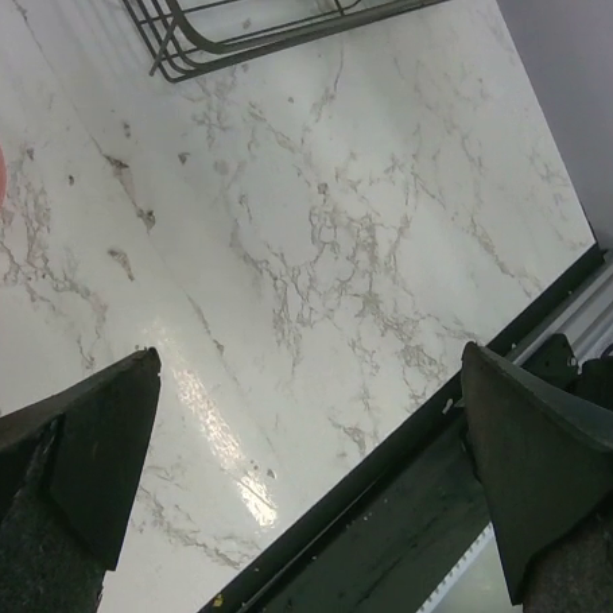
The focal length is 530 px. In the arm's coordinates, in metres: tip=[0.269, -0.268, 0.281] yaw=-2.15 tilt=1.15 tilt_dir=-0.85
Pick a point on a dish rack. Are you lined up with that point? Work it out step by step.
Dish rack: at (231, 20)
Where the gripper would land if it went straight down: (125, 381)
Gap right in the picture: about 0.063 m
Gap up in the picture: about 0.299 m
Picture right, in the arm's axes = (cos(yaw), sin(yaw)) = (cos(-2.15), sin(-2.15)) = (-0.547, -0.837)
Picture up, in the arm's axes = (-sin(yaw), cos(yaw)) = (0.837, -0.547)
Move = gap right * picture right + gap up * picture up = 0.063 * (-0.547, -0.837) + 0.299 * (0.837, -0.547) = (0.216, -0.216) m
New position = tip + move = (0.269, -0.268) + (0.216, -0.216) = (0.485, -0.484) m
Distance to move = sqrt(0.216^2 + (-0.216)^2) = 0.305 m
Lined up (within 0.02 m)? 0.305 >= 0.02, so no
